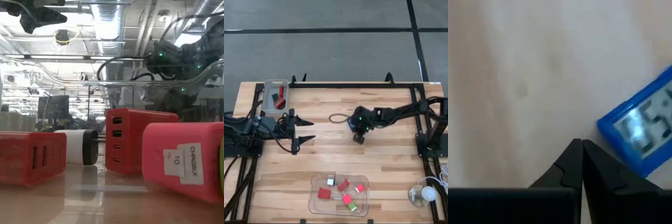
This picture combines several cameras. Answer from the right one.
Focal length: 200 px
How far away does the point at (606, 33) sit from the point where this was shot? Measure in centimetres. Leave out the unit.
12.2
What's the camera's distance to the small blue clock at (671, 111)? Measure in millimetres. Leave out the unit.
103
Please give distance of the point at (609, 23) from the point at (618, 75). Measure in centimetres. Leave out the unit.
3.4
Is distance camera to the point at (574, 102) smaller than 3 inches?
no
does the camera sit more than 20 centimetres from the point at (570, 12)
no
